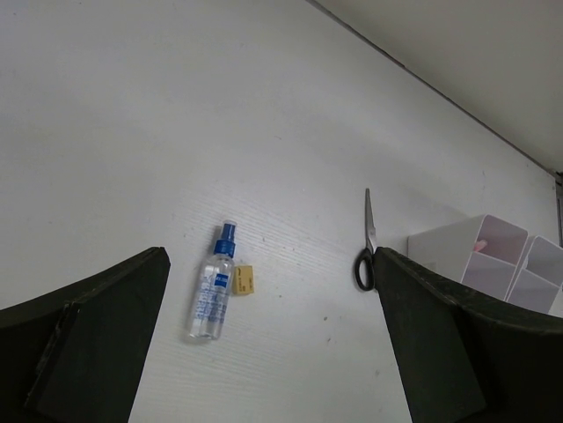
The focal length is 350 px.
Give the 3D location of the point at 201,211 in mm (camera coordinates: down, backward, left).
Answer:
(-6, -405, 97)

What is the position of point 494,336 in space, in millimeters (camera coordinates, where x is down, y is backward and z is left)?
(23, -65, -40)

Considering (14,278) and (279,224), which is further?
(279,224)

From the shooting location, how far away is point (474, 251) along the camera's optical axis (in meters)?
0.44

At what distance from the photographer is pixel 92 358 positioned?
92 millimetres

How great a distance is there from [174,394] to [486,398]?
1.138 feet

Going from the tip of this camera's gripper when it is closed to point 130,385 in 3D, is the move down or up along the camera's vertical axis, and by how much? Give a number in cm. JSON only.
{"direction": "down", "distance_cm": 4.0}

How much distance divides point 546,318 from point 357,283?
1.372ft

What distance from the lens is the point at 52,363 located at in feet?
0.25

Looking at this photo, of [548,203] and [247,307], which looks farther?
[548,203]

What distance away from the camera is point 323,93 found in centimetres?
54.0

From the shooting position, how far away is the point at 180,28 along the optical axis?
452 millimetres

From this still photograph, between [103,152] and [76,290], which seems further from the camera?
[103,152]

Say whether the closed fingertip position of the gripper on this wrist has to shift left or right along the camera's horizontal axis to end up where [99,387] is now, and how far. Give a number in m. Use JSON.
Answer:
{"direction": "left", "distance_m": 0.046}

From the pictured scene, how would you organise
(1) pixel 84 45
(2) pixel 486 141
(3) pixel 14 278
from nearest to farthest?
(3) pixel 14 278 → (1) pixel 84 45 → (2) pixel 486 141

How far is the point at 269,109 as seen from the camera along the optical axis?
19.10 inches

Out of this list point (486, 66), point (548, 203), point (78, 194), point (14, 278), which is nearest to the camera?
point (14, 278)

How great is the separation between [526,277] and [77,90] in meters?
0.63

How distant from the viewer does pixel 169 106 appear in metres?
0.42

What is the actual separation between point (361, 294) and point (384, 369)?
105 millimetres

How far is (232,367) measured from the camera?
37.9 cm

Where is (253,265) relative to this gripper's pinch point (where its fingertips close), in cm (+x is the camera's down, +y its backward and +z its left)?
(4.3, -26.9, 3.1)

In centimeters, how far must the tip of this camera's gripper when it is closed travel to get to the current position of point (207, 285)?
23.9

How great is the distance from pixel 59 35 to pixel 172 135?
0.524 ft

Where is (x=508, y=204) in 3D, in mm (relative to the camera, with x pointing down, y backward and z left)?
(-26, -704, -464)

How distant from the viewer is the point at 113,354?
0.10m

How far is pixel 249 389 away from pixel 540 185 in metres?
0.79
